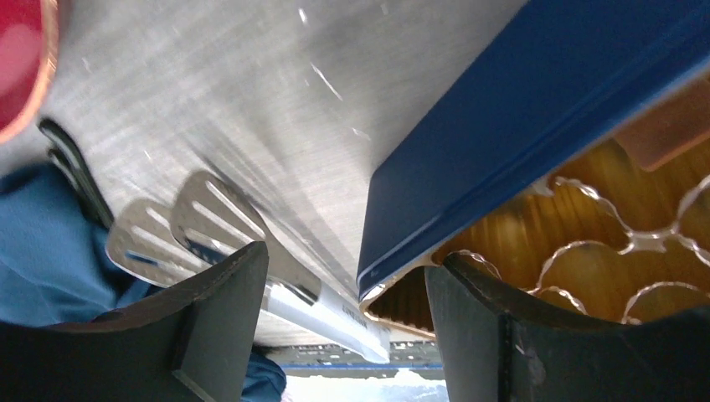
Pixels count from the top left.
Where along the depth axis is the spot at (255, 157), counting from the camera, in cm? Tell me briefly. From the viewpoint of this photo, the spot at (255, 157) is 17.3cm away.
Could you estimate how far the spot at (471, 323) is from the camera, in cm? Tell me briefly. The spot at (471, 323) is at a depth of 9.2cm.
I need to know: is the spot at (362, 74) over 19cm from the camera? no
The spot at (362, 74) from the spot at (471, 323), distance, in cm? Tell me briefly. Straight-line distance, the spot at (362, 74) to the spot at (471, 323): 9.0cm.
